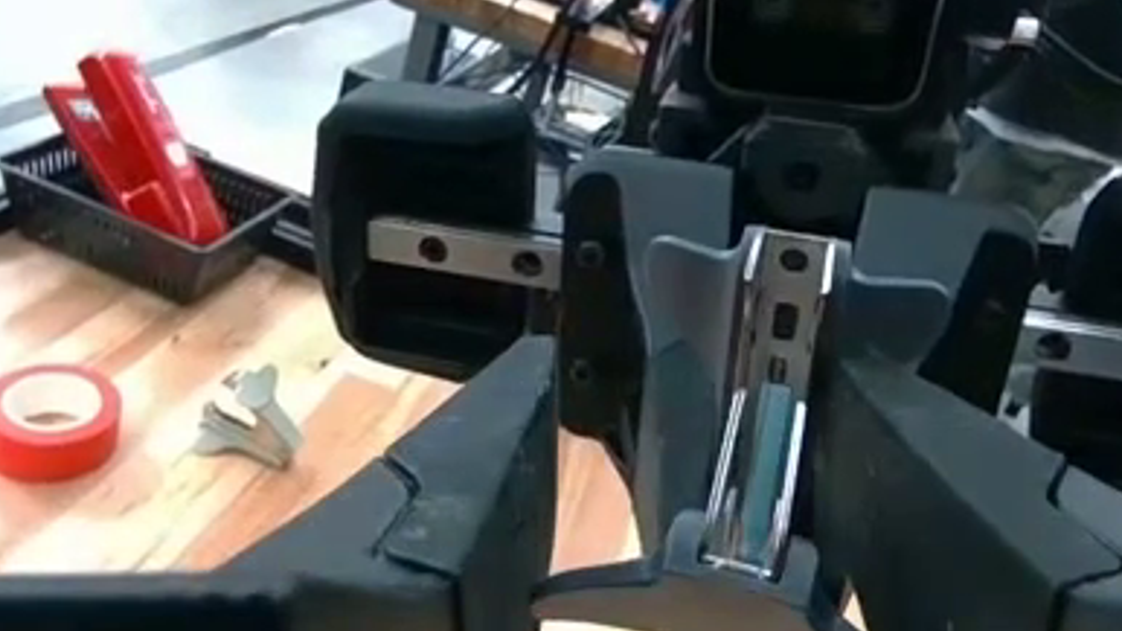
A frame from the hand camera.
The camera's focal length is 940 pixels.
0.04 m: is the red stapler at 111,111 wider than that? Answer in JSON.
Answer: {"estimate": true}
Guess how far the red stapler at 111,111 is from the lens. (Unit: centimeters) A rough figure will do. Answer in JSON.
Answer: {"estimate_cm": 62}
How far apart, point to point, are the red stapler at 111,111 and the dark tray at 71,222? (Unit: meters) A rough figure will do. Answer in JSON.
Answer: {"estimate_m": 0.08}
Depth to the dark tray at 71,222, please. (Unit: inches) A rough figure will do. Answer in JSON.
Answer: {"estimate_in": 24}
